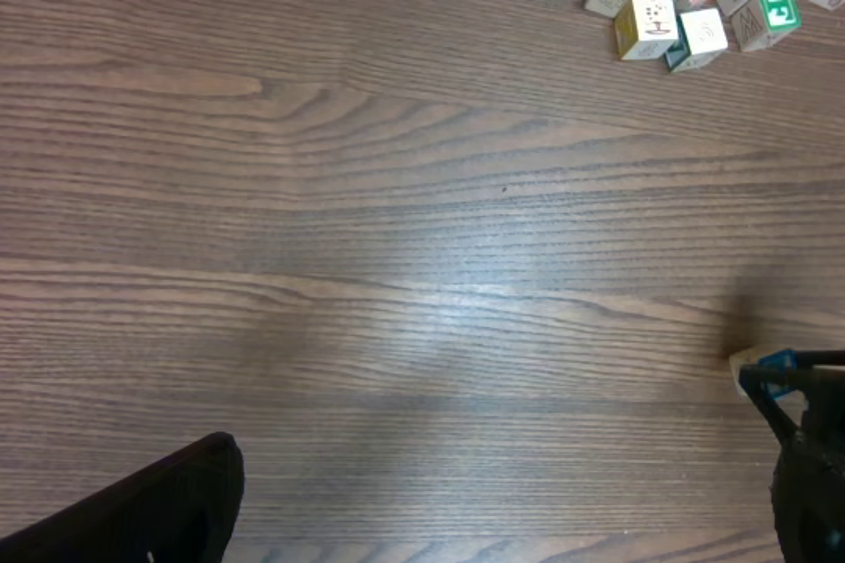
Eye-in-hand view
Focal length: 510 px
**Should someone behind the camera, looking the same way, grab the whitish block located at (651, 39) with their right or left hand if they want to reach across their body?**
Left.

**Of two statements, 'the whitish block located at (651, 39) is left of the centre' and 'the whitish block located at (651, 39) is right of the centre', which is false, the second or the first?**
The first.

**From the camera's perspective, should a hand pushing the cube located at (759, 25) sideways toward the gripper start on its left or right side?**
Right.

